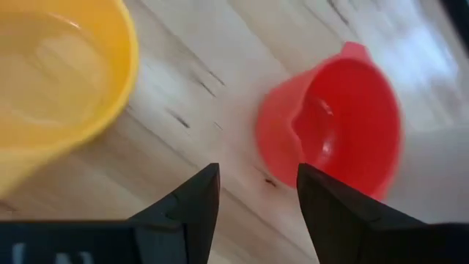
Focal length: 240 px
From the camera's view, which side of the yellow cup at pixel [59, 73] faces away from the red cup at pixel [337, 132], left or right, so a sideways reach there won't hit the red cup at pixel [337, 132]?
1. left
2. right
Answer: 1.
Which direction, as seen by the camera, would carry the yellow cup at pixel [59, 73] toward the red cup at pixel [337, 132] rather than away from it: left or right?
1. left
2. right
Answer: 2.
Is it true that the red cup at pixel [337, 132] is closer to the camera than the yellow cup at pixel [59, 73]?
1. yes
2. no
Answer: 2.
